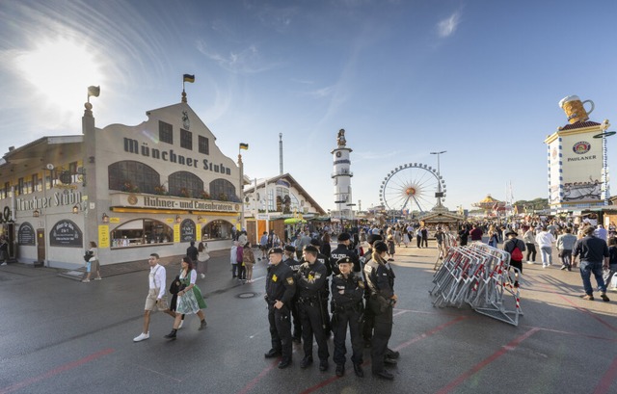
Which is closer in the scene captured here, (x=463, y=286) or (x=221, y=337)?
(x=221, y=337)

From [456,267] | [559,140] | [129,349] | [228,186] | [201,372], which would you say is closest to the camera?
[201,372]

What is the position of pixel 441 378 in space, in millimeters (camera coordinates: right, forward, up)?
(2040, 4133, -2790)

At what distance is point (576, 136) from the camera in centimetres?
3550

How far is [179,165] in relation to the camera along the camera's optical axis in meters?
19.2

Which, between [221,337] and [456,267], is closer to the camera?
[221,337]

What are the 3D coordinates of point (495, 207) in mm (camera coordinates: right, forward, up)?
(40013, 57594, -2275)

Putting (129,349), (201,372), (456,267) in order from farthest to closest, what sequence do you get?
(456,267) → (129,349) → (201,372)

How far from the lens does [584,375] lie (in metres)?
4.09

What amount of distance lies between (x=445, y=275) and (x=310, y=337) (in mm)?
5629

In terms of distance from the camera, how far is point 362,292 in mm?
4227

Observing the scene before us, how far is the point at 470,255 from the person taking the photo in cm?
722

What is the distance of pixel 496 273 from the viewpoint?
6.38 metres

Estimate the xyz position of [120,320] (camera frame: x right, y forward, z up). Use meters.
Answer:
(-5.02, 7.16, -3.29)

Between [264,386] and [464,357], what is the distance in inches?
135

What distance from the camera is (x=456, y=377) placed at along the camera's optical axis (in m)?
4.14

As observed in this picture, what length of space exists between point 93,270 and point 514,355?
1598 centimetres

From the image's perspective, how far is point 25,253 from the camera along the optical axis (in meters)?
19.1

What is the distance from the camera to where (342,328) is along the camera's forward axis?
4242 millimetres

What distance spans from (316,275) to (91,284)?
40.5 ft

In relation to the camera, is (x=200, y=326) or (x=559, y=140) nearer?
(x=200, y=326)

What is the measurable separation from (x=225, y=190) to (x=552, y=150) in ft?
148

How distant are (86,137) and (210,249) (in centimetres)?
1064
